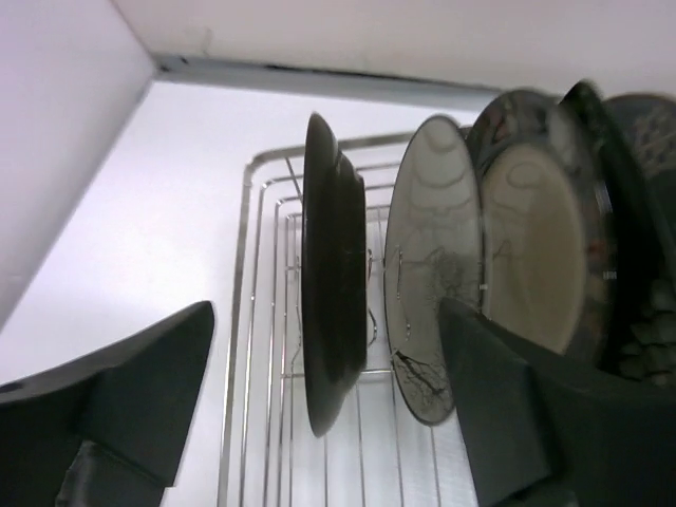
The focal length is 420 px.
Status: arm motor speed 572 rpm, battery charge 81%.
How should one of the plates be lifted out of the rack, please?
Grip it gently by the rim.

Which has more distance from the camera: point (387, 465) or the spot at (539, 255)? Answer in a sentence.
It would be point (387, 465).

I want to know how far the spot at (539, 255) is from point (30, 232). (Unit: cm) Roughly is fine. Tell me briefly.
Around 59 cm.

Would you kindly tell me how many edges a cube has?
A cube has 12 edges.

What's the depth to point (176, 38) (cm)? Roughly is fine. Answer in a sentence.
Point (176, 38) sits about 60 cm away.

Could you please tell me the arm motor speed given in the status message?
The arm motor speed is 572 rpm.

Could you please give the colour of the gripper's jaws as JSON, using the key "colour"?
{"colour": "black"}

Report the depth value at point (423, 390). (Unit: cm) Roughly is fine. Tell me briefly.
29 cm or so.

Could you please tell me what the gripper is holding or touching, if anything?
The gripper does not appear to be holding anything; its jaws are open.

